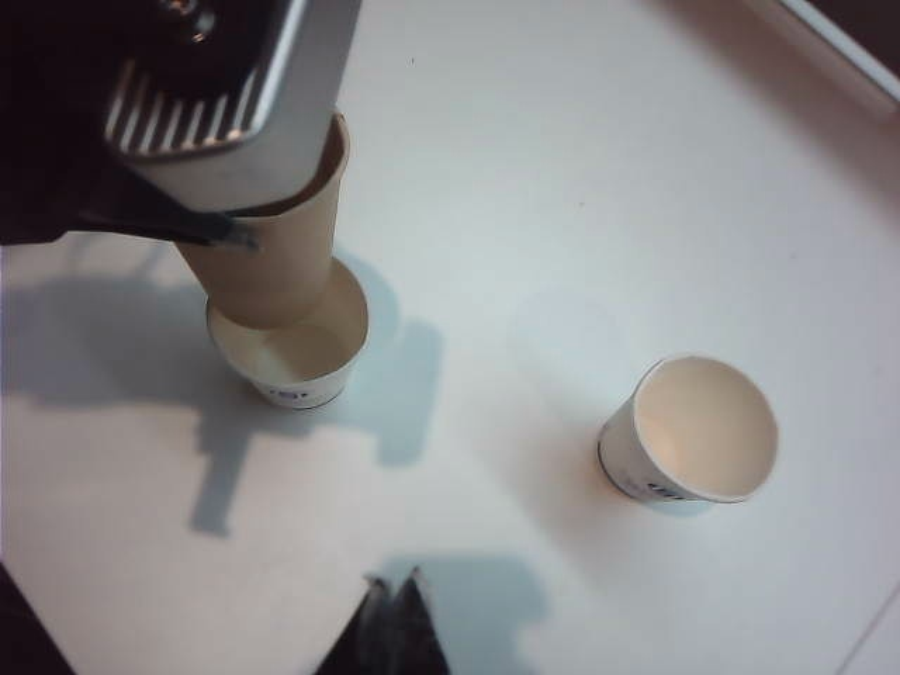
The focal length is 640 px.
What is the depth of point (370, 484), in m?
0.356
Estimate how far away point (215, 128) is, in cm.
8.9
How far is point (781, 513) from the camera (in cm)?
39.1
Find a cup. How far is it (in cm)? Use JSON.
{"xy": [695, 432], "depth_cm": 37.8}
